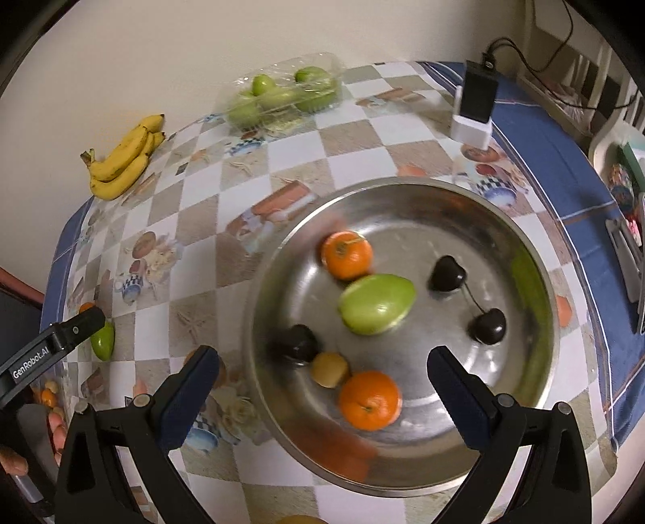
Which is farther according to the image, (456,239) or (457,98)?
(457,98)

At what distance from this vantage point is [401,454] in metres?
0.138

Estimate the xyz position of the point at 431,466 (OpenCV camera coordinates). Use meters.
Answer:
(0.075, 0.130, 0.120)

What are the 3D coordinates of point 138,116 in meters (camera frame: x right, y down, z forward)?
(-0.376, -0.330, 0.321)

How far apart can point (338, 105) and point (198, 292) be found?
30.5 cm

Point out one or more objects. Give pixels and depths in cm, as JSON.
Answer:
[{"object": "green mango", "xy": [377, 304], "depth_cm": 15.4}, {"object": "steel bowl", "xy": [520, 246], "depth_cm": 14.6}, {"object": "white dock", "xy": [471, 132], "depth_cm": 20.7}, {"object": "dark plum", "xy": [298, 343], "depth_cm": 16.7}, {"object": "small yellow fruit", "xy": [329, 369], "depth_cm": 15.8}]

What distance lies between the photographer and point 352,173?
0.236 m

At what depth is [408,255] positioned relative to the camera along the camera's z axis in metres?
0.194

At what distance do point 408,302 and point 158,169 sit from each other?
0.447 m

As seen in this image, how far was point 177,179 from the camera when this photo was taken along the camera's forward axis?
307mm

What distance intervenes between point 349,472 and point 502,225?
212 millimetres

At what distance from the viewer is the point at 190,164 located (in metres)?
0.313

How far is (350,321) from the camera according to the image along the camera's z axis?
0.517ft

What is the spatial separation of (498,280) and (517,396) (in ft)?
0.314

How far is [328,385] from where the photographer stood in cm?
15.8

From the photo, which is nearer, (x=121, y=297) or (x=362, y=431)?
(x=362, y=431)

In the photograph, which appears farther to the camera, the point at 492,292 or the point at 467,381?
the point at 492,292

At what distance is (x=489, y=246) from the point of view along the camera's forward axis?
17.0 centimetres
